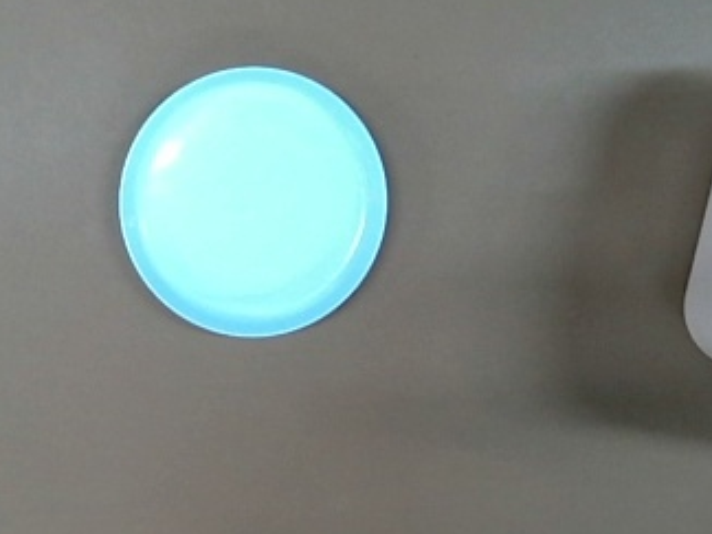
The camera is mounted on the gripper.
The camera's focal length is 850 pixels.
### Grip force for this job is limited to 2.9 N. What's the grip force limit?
2.9 N

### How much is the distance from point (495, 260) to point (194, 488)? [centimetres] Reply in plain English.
Going straight from point (495, 260) to point (194, 488) covers 27.9cm.

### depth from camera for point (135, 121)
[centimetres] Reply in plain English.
From the lens, point (135, 121) is about 59.6cm away.

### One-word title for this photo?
Plate

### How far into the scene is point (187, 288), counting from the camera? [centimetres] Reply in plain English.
Relative to the camera, point (187, 288) sits at a depth of 60.2cm.

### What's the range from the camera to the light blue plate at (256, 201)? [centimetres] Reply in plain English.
The light blue plate at (256, 201) has a depth from the camera of 60.2cm.

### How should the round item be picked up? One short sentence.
Grip it gently by its rim and keep it level.

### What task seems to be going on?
Possibly approaching a plate

